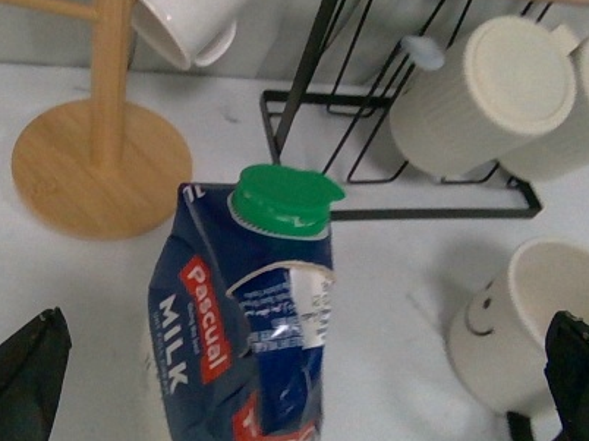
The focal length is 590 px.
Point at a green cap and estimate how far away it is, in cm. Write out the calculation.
Position in the image: (287, 201)
Edge pixels: (235, 192), (329, 208)
Span in pixels = √((329 − 235)² + (208 − 192)²) = 95 px
Physical span ≈ 2.9 cm
Depth = focal length × physical span / span in pixels = 590 × 2.9 / 95 = 18.0 cm
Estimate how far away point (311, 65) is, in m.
0.396
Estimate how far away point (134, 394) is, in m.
0.336
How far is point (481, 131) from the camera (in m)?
0.341
